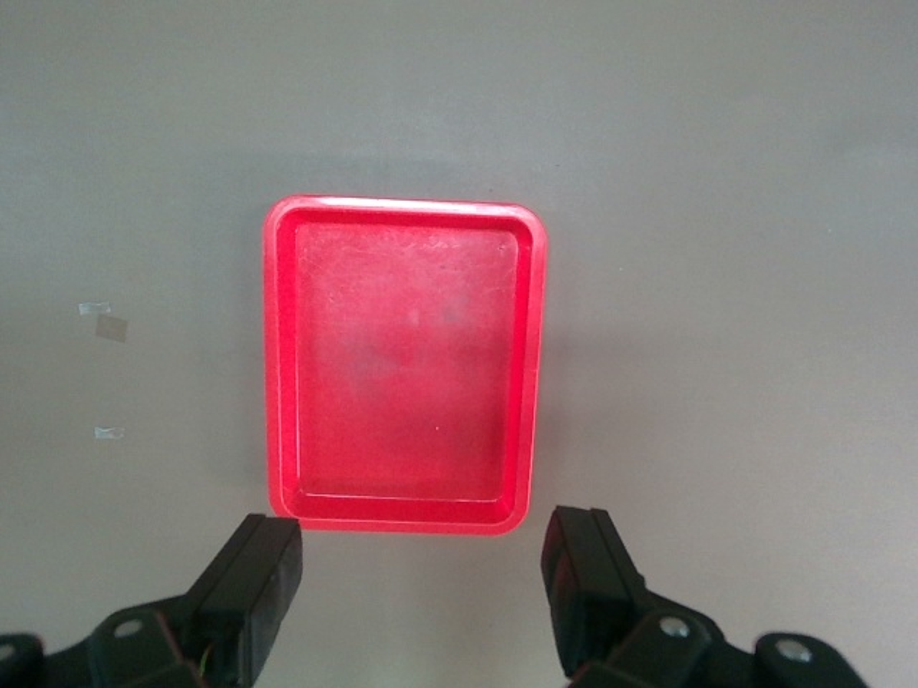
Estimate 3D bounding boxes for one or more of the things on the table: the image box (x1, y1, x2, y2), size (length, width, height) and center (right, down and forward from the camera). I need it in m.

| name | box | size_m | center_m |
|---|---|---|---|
| red plastic tray | [264, 196, 546, 535] | [0.329, 0.261, 0.029] | [-0.056, 0.028, 0.554] |

